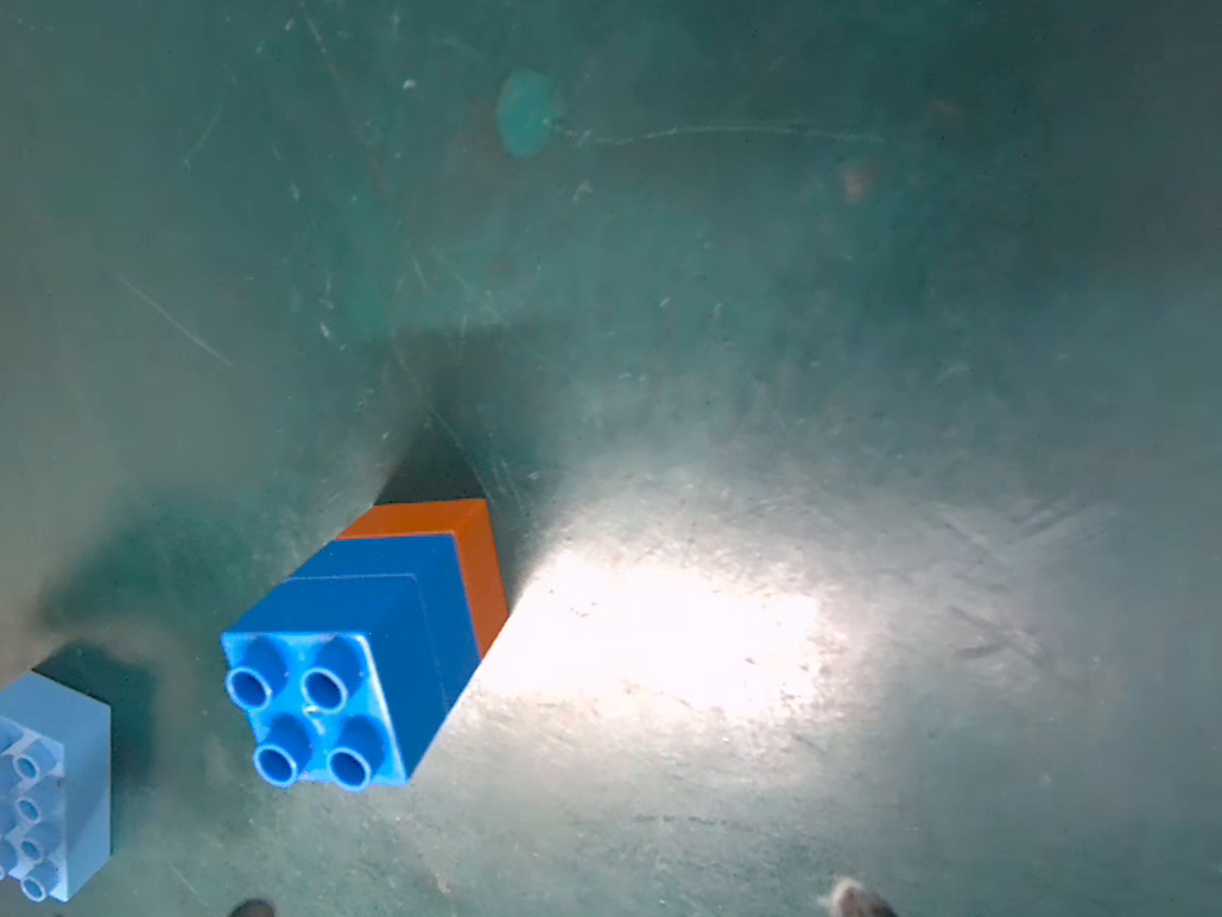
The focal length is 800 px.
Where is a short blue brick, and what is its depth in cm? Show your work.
Location: (39, 728)
Edges: (40, 676), (40, 900)
Size in the image = 900 - 676 = 224 px
True size: about 6.9 cm
Depth = focal length * true size / size in the image = 800 * 6.9 / 224 = 24.6 cm
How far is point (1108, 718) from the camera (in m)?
0.169
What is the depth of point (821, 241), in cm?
15.6
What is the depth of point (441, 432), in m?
0.193
